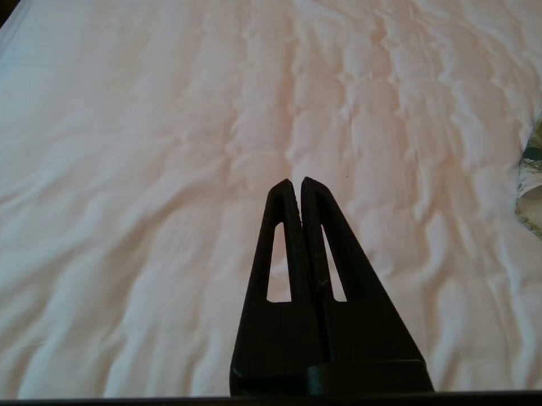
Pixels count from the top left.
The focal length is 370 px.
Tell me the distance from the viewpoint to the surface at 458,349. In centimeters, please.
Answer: 28.6 cm
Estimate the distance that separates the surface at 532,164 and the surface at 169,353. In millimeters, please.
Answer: 399 mm
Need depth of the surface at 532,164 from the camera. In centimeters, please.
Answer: 38.3 cm
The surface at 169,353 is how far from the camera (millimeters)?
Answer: 281 mm
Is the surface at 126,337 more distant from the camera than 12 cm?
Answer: Yes
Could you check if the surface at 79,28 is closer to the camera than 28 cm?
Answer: No
